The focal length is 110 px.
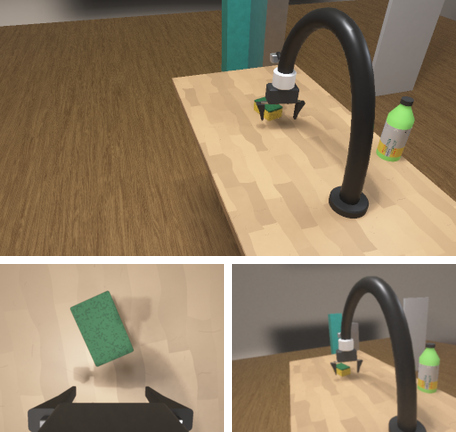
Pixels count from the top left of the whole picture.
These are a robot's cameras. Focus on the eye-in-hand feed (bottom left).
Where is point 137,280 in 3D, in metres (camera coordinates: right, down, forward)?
(0.041, -0.108, 0.182)

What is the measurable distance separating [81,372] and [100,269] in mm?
171

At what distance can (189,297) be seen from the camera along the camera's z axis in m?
0.184

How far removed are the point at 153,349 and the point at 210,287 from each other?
0.136 metres

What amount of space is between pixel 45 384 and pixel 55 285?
0.167 m

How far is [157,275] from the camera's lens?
7.13 inches

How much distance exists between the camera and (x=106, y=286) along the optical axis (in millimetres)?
183

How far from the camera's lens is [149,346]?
19.0 cm

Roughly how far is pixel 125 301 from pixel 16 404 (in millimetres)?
258

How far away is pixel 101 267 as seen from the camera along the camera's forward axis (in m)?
0.180

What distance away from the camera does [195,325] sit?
18.8cm

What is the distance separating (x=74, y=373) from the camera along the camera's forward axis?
0.637ft

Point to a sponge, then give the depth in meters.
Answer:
(102, 328), 0.148 meters

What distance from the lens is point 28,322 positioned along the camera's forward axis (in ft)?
0.614

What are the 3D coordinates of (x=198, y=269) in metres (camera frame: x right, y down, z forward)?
(0.138, -0.126, 0.180)
